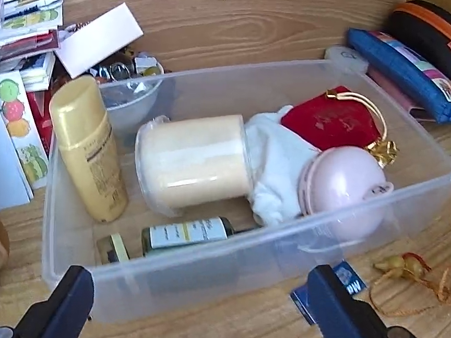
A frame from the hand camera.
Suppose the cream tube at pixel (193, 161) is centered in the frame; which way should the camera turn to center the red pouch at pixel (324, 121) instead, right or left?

right

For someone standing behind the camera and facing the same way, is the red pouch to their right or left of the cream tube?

right

